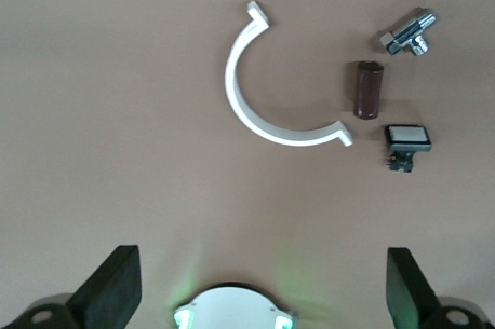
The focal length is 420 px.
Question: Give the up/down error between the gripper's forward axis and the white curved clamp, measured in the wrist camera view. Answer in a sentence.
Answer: You need 9 millimeters up.

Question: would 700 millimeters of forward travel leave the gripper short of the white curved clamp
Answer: Nope

